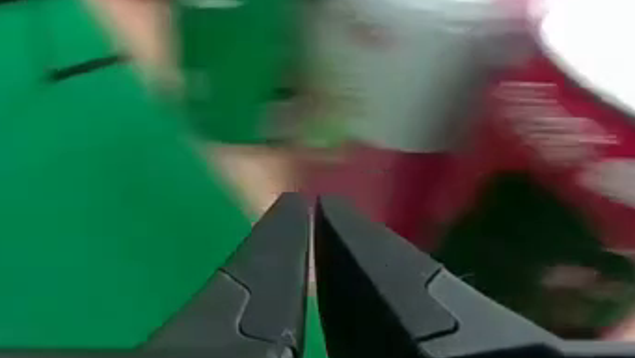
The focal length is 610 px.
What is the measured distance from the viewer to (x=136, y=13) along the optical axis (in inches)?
11.88

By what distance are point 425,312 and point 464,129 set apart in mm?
110

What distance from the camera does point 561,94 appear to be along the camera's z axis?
0.130m

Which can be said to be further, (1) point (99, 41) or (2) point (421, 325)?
(1) point (99, 41)

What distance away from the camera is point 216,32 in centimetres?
20.8

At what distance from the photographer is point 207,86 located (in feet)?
0.755

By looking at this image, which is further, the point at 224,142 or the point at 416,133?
the point at 224,142

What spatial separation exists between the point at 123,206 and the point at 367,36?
0.280 m

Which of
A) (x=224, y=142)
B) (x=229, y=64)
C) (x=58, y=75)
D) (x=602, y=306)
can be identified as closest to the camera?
(x=602, y=306)

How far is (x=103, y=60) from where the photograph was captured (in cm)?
48.6

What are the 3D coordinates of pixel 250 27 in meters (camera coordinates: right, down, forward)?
(-0.023, -0.052, 0.204)

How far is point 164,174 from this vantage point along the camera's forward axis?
424 mm

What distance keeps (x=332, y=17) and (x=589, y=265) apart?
93 millimetres

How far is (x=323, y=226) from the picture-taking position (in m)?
0.094

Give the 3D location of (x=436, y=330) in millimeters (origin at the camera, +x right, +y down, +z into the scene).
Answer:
(12, 15, 63)

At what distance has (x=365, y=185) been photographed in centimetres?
20.6

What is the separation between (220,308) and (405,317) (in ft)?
0.064

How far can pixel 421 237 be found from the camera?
21.4 centimetres

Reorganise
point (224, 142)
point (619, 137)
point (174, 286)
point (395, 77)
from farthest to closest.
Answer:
point (174, 286) → point (224, 142) → point (395, 77) → point (619, 137)

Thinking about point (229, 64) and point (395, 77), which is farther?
point (229, 64)

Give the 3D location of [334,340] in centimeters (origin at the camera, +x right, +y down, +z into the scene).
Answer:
(0.2, 2.3, 9.1)

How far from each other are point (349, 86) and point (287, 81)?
1.92 inches

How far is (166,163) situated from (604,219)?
0.345 m
